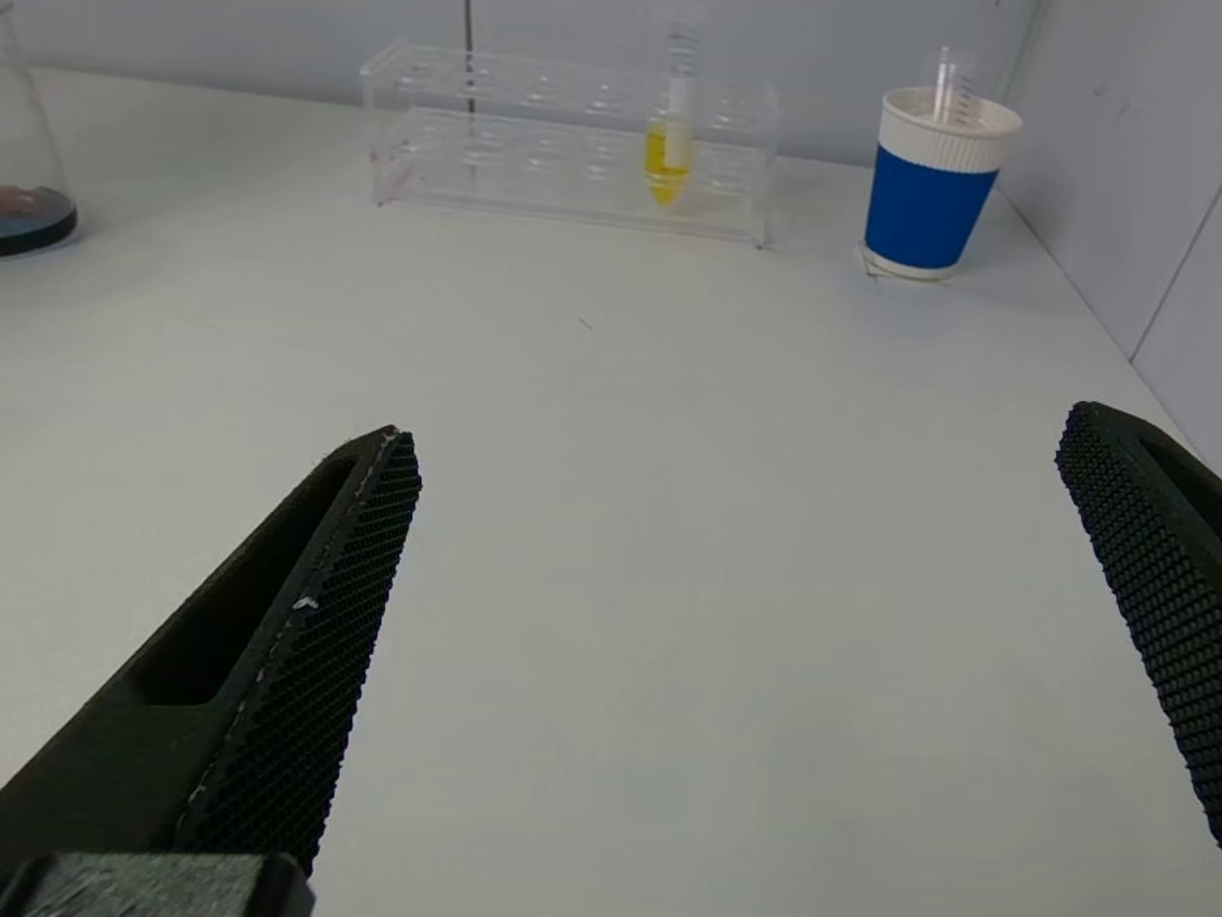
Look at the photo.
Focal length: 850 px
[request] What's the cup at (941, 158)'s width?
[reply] Around 6 centimetres.
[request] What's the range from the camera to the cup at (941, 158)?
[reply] Around 46 centimetres.
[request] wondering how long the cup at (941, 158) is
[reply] Around 9 centimetres.
